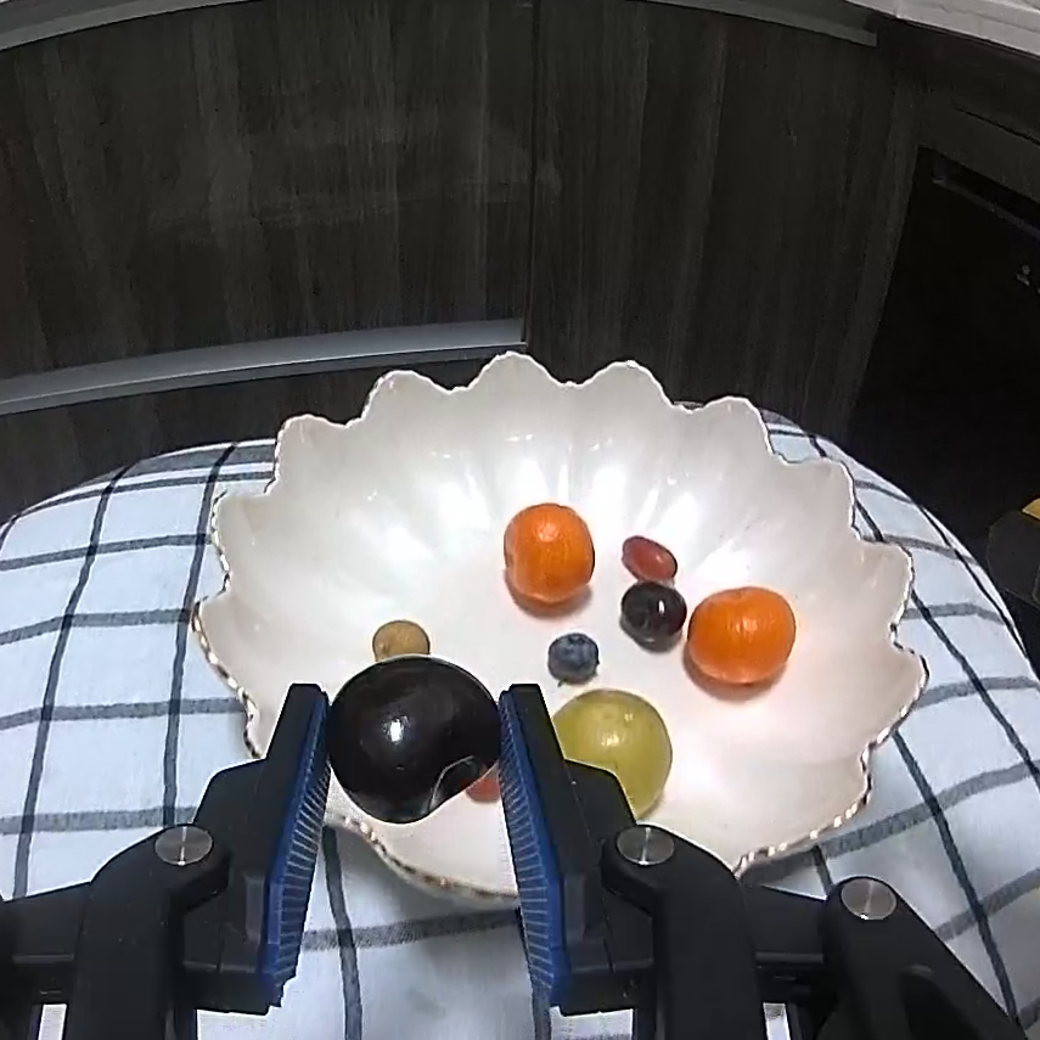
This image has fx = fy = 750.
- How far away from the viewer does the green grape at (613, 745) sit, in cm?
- 23.1 centimeters
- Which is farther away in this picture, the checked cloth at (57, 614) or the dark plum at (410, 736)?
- the checked cloth
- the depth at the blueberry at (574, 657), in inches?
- 11.6 inches
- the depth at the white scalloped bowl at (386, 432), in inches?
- 14.4 inches
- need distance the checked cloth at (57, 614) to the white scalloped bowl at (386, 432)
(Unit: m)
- 0.187 meters
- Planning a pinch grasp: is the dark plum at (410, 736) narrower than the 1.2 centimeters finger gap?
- no
